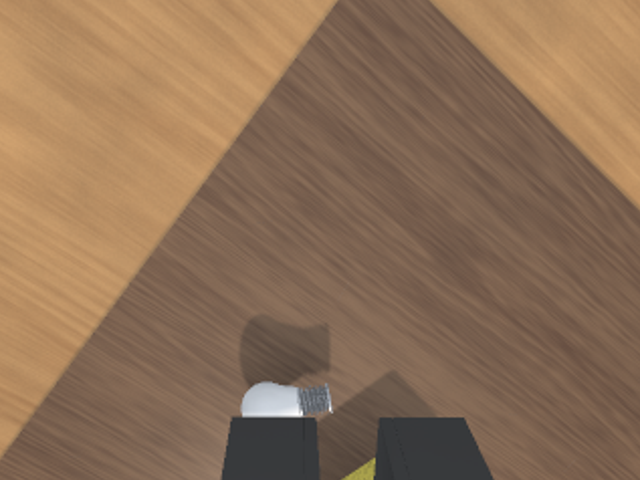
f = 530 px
**Question:** What is the distance between the bulb at column 285, row 400 and the spot at pixel column 305, row 245, measured point to point?
A. 68 millimetres B. 300 millimetres C. 143 millimetres D. 631 millimetres
**Answer:** A

**Question:** the camera and the bulb at column 285, row 400 more than 110 millimetres apart?
A. No B. Yes
**Answer:** B

**Question:** If you stretched a string from the spot at pixel column 29, row 277 straight to the spot at pixel column 255, row 269, how long would it be?
A. 57 millimetres B. 96 millimetres C. 33 millimetres D. 19 millimetres
**Answer:** B

**Question:** Given 100 millimetres, is the spot at pixel column 469, row 220 nearer the camera than that?
A. Yes B. No
**Answer:** B

**Question:** Is it the spot at pixel column 305, row 245 or the spot at pixel column 560, row 450 that's closer to the camera?
A. the spot at pixel column 305, row 245 B. the spot at pixel column 560, row 450
**Answer:** A

**Question:** Quick one: depth of the spot at pixel column 227, row 194?
A. 212 millimetres B. 114 millimetres
**Answer:** A

**Question:** Along the viewing direction, how far away is the spot at pixel column 29, row 277?
A. 671 millimetres B. 1179 millimetres C. 382 millimetres D. 217 millimetres
**Answer:** D

